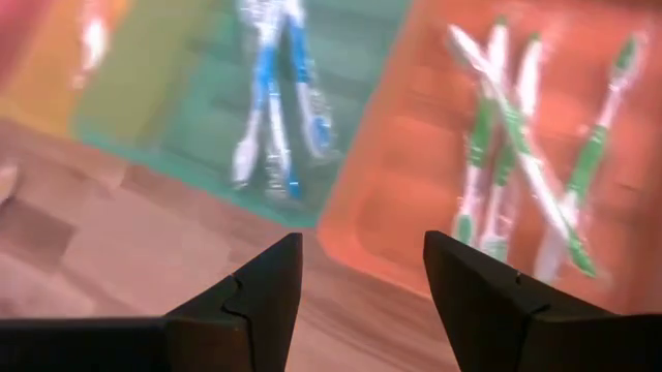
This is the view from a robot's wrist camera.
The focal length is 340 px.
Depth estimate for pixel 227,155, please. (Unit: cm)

About 27.0 cm.

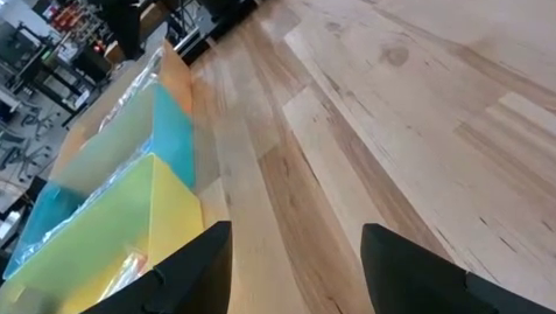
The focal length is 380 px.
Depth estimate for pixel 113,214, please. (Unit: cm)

About 38.1 cm.

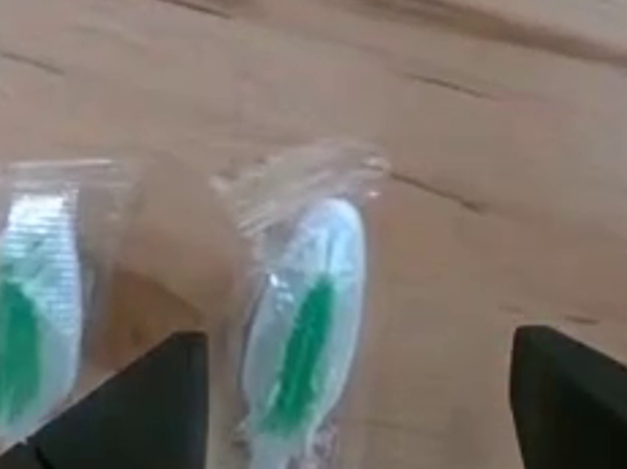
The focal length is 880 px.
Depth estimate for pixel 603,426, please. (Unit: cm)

About 8.3 cm.

